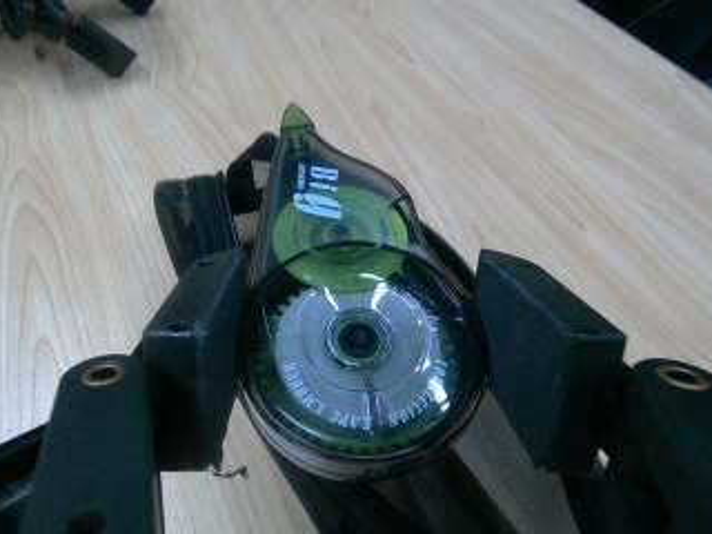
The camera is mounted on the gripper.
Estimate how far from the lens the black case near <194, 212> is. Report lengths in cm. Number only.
18.7
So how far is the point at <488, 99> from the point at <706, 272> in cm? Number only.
17.2
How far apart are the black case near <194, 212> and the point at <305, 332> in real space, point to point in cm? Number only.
11.8
